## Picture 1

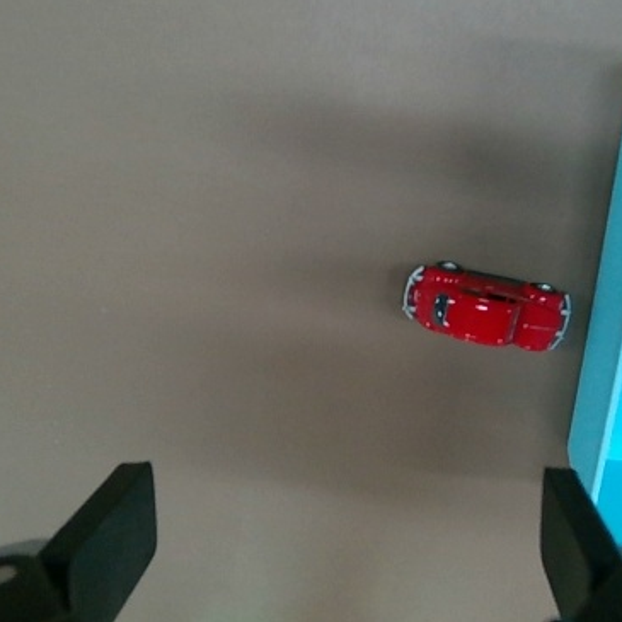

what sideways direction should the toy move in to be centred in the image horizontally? Left.
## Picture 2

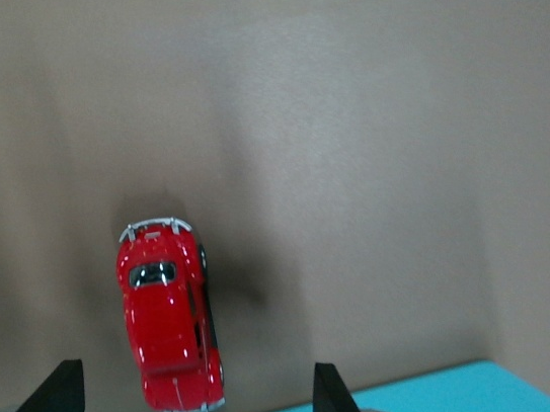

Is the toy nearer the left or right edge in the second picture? Left.
